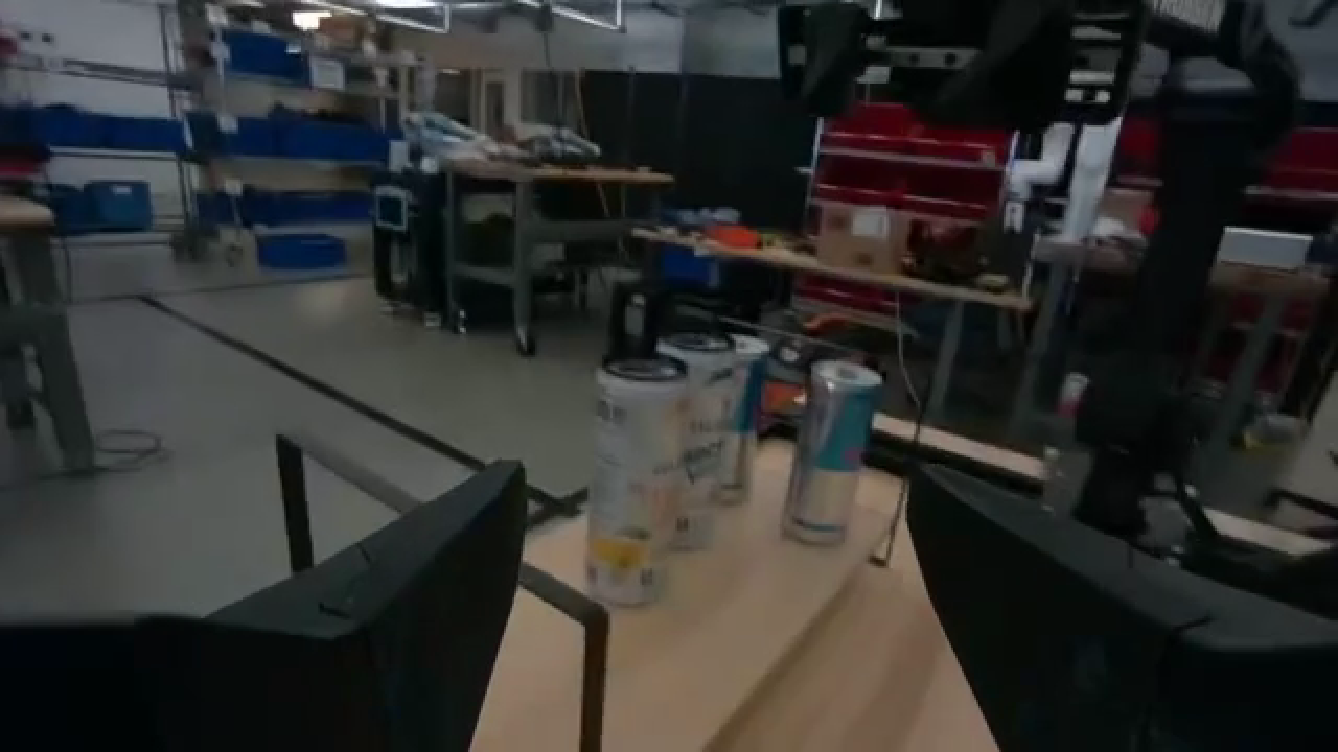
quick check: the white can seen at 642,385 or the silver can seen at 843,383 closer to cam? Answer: The white can.
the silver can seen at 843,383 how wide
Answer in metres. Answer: 0.047 metres.
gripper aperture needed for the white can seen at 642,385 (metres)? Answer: 0.054 metres.
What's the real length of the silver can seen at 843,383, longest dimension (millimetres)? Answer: 142 millimetres.
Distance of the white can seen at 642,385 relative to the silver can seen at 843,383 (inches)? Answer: 6.8 inches.
